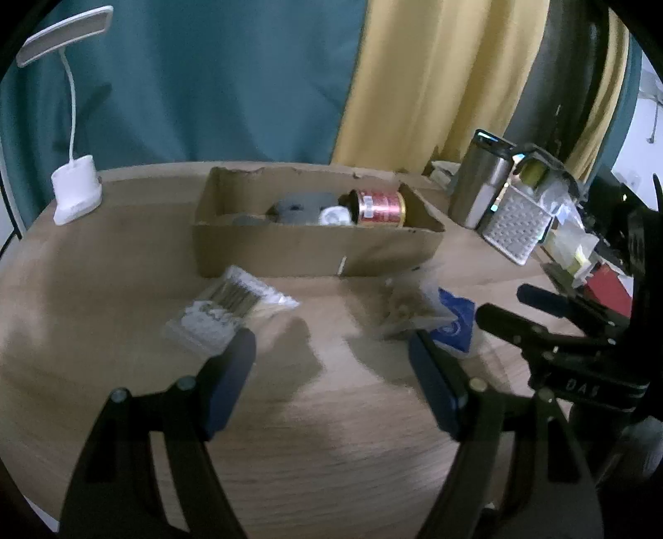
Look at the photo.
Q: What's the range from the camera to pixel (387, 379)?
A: About 19.4 centimetres.
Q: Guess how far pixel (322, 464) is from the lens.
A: About 13.6 centimetres.
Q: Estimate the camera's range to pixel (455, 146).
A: About 54.5 centimetres.
